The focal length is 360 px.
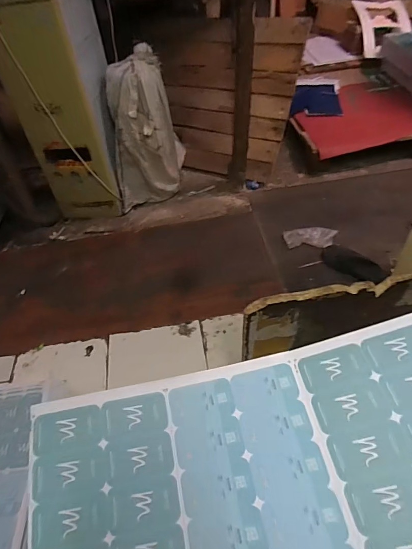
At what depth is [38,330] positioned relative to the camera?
124.2 centimetres

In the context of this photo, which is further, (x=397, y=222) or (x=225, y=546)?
(x=397, y=222)

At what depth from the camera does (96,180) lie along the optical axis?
4.896 ft

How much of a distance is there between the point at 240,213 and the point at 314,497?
4.044 feet

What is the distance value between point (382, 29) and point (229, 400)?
2575 millimetres

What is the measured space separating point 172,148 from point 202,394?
1.271 m

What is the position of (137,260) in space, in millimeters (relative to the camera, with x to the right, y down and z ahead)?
(-268, -55, 1416)

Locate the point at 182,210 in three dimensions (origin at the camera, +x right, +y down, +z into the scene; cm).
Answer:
(-10.5, -28.5, 161.1)

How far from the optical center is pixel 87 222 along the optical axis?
164.0 cm

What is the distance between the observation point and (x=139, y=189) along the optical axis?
160.9 cm

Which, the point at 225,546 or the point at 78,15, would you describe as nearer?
the point at 225,546

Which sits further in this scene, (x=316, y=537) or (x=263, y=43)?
(x=263, y=43)

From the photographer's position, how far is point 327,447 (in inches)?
19.13

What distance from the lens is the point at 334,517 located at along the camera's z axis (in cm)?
44.6

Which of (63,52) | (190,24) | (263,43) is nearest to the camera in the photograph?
(63,52)

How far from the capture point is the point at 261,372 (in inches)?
22.09

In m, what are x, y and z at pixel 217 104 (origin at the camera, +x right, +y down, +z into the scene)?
(0.057, -0.824, 1.750)

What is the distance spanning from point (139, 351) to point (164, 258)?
1.430 feet

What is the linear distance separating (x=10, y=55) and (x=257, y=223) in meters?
1.050

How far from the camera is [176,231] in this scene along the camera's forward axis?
1540 millimetres

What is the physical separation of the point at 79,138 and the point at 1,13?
420 mm

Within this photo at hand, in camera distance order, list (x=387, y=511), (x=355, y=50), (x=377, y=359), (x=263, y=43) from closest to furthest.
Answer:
(x=387, y=511) → (x=377, y=359) → (x=263, y=43) → (x=355, y=50)

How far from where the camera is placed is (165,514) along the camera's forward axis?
1.575 feet
